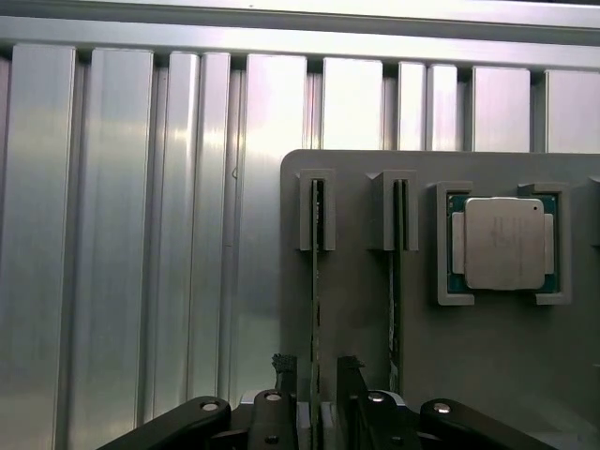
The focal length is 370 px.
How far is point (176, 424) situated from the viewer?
3.56 inches

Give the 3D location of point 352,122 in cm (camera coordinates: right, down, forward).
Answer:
(2.8, -5.5, 19.1)

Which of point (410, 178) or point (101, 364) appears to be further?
point (101, 364)

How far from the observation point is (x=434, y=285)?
0.176 m

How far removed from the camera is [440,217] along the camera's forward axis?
173 mm

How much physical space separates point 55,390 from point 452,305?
0.197m

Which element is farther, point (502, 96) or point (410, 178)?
point (502, 96)

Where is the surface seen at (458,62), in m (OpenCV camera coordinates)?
(0.085, -0.089, 0.195)

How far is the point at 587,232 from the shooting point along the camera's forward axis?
0.610 ft

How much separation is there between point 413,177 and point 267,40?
0.106m

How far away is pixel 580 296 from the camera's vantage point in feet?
0.604

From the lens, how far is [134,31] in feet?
0.620

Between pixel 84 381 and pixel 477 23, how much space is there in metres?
0.277

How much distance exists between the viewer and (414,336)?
0.590ft

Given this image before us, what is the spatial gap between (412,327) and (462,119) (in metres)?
0.113

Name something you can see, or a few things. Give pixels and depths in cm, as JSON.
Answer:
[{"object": "square silver processor chip", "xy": [503, 242], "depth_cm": 17.0}, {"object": "ram", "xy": [317, 281], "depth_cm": 16.4}, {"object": "slotted grey holder", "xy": [361, 323], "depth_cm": 17.9}]

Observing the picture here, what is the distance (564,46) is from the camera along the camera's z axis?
7.79 inches
